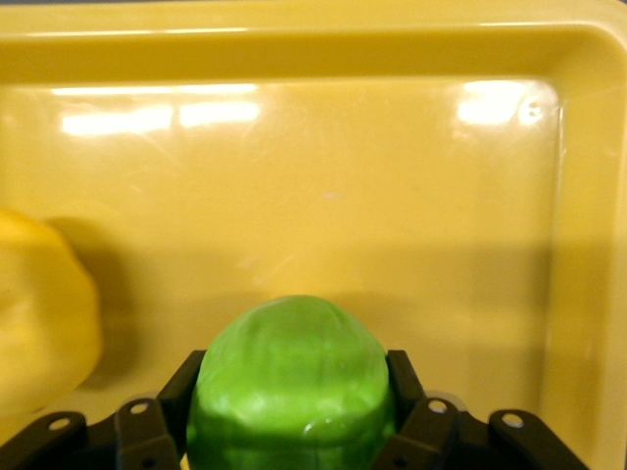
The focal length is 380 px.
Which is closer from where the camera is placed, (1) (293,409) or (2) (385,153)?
(1) (293,409)

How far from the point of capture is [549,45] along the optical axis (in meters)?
0.160

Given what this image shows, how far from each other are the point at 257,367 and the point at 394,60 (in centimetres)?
14.3

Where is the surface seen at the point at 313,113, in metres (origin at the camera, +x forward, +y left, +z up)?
(0.181, 0.001, 0.059)

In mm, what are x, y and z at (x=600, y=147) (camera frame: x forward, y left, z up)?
(164, -124, 39)

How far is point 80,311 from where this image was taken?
161mm

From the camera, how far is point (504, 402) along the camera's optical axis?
0.643 feet

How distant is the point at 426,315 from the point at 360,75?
0.122 m

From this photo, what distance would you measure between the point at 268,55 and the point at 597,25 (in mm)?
135

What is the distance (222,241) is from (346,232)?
0.202ft

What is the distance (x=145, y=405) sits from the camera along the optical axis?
11.2 centimetres

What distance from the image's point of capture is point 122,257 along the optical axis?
192 mm

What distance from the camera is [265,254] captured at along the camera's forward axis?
0.623ft

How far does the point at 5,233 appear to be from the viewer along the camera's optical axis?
0.143 metres

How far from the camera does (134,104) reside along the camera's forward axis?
0.183m

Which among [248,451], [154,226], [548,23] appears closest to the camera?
[248,451]

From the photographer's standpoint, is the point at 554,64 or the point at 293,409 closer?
the point at 293,409

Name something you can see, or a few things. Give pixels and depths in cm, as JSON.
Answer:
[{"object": "tray floor", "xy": [322, 187], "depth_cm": 18.5}]
